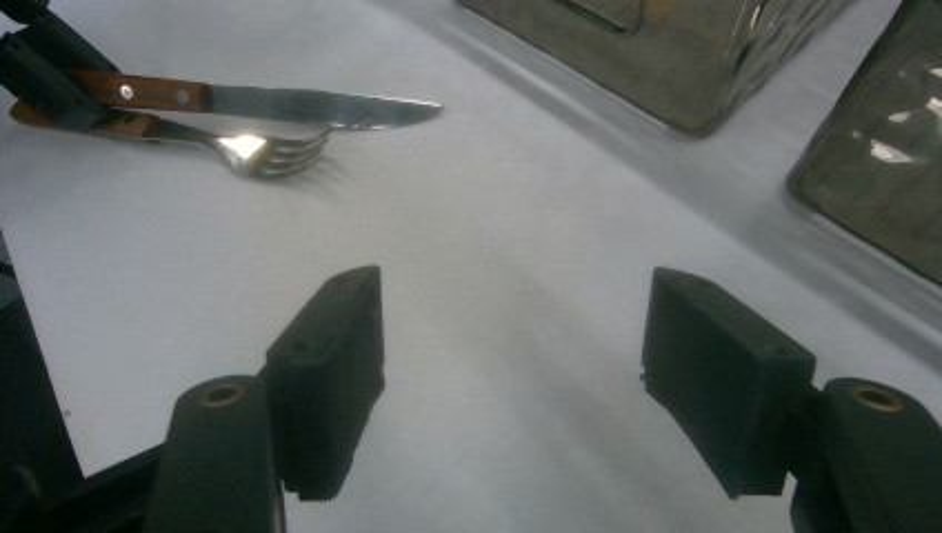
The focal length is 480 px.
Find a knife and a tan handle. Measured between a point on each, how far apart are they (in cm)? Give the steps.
Knife: pixel (345, 112), depth ≈ 21.8 cm
Tan handle: pixel (116, 89), depth ≈ 21.4 cm
Difference across the image ≈ 10.2 cm
Depth difference = 21.8 - 21.4 = 0.4 cm
Distance = √(difference across the image² + depth difference²) = √(10.2² + 0.4²) = 10.2 cm
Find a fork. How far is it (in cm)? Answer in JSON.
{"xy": [263, 158], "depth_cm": 21.5}
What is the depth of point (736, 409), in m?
0.07
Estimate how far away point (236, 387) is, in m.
0.07
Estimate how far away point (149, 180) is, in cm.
22.3
